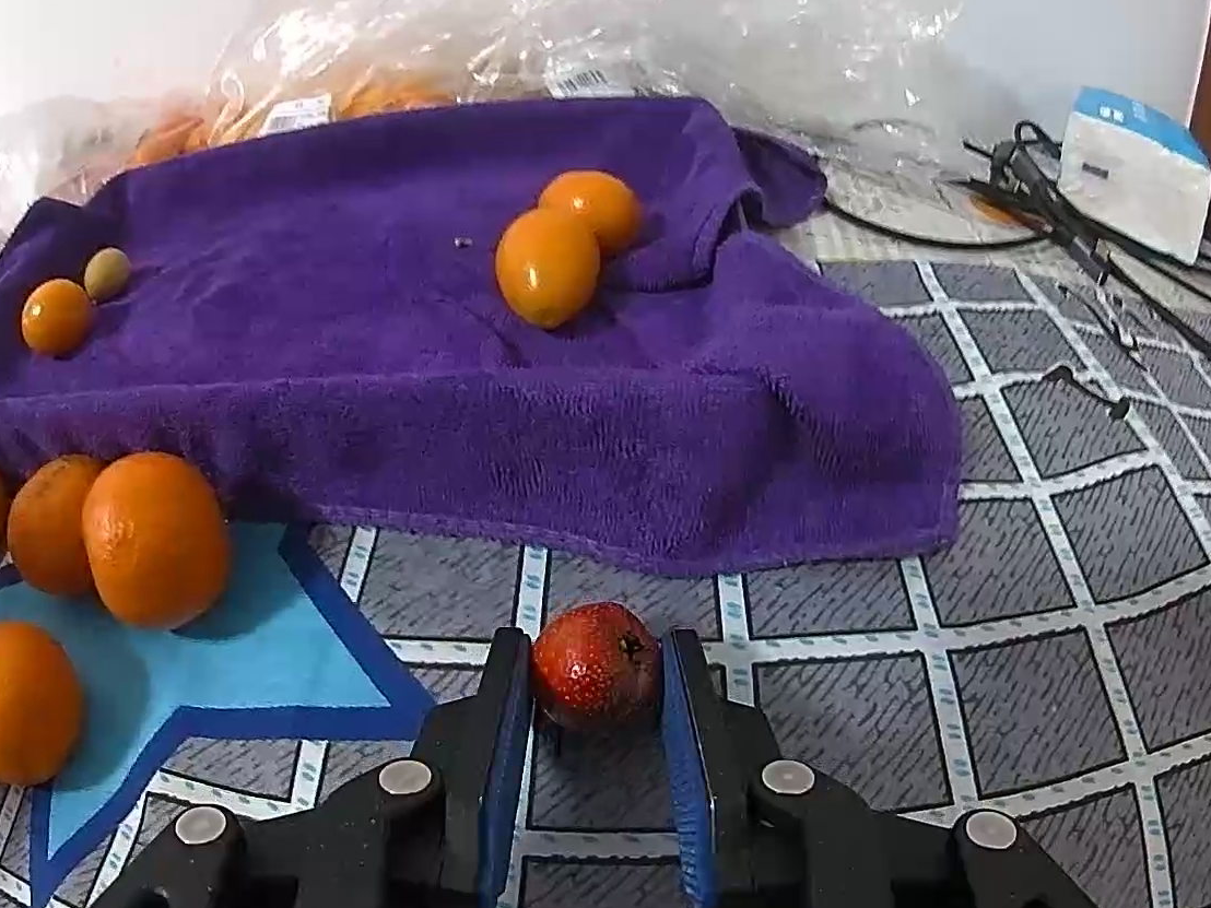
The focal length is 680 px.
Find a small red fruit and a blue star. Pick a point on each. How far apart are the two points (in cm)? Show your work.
Small red fruit: at (597, 669), depth: about 10.7 cm
Blue star: at (287, 659), depth: about 13.4 cm
Gap across the image: about 6.9 cm
Depth gap = 13.4 - 10.7 = 2.7 cm
Straight-line distance = sqrt(gap across the image^2 + depth gap^2) = sqrt(6.9^2 + 2.7^2) = 7.4 cm
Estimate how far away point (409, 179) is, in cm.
28.3
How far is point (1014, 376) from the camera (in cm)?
17.2
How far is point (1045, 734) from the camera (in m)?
0.107
